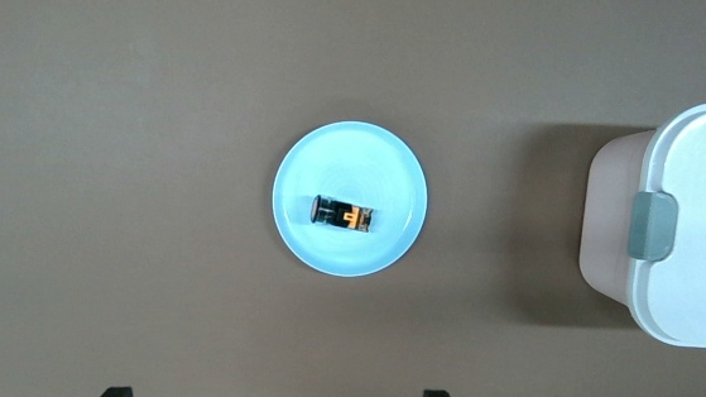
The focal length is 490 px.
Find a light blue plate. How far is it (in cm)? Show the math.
Position in the image: (325, 168)
Opposite edges: (272, 199), (427, 199)
Span in the image = 427 - 272 = 155 px
Physical span ≈ 18.9 cm
Distance from the camera = focal length · physical span / span in the image = 490 · 18.9 / 155 = 59.7 cm
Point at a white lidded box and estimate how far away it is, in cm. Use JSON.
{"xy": [671, 291], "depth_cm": 47.3}
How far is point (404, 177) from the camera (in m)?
0.60
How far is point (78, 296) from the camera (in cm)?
61.1
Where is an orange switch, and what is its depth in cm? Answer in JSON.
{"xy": [345, 214], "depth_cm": 56.7}
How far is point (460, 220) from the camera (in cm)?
61.6
